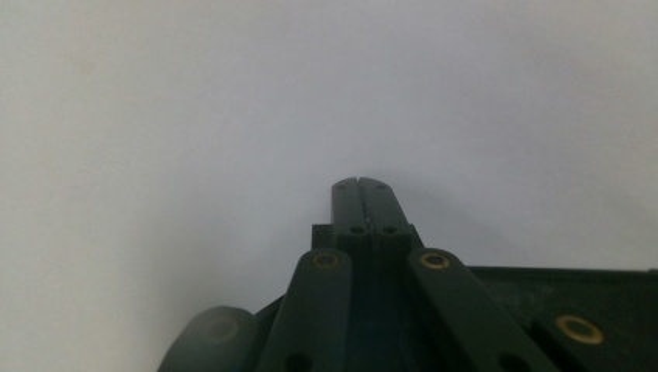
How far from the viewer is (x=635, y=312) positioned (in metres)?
0.08

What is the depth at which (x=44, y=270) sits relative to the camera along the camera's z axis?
0.429ft

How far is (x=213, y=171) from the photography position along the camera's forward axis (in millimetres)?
131

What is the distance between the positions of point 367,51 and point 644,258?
0.374 feet

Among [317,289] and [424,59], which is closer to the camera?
[317,289]

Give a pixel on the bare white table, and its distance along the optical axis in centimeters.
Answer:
[193,117], 14.0 centimeters

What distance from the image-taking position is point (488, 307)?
5.6cm

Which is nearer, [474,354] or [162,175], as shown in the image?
[474,354]

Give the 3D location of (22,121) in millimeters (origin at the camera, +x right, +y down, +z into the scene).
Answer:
(-141, -29, 154)

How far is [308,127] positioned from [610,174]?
4.02 inches

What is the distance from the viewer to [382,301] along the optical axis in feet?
0.24

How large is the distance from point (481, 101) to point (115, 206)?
146 millimetres

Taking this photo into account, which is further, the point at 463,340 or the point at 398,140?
the point at 398,140

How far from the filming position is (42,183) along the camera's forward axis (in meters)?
0.14

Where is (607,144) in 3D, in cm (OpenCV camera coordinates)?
(9.1, -1.3, 10.9)

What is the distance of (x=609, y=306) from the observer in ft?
0.25

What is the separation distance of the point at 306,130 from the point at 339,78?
0.03 m

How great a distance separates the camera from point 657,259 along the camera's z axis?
9.8cm
